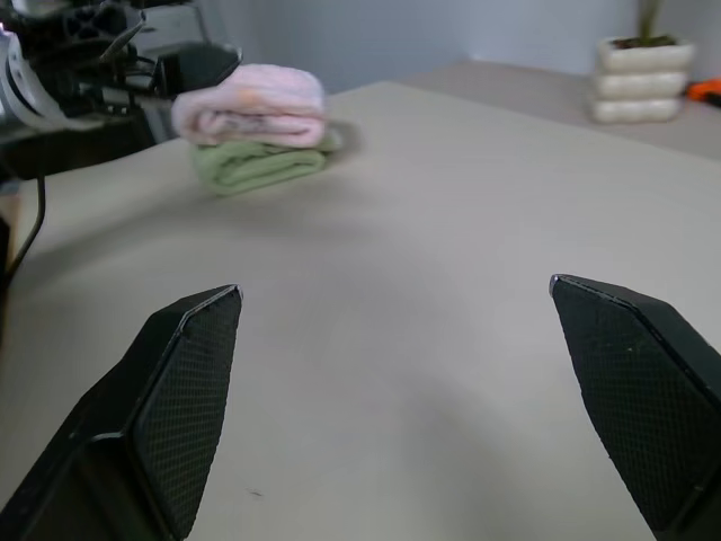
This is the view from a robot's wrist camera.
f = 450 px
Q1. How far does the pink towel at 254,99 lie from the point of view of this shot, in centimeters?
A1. 45.0

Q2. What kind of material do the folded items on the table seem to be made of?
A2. Soft fabric

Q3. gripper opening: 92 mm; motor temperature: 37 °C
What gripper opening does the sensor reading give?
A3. 92 mm

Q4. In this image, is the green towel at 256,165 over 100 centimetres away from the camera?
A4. no

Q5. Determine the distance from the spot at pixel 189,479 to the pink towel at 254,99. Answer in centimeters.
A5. 44.0

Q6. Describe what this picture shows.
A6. A robot gripper's two black fingers are open over a mostly bare pale tabletop, with another robot arm near folded towels and a potted plant in the background.

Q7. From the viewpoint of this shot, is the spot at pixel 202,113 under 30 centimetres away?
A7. no

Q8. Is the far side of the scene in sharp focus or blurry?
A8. The far side of the scene looks blurry.

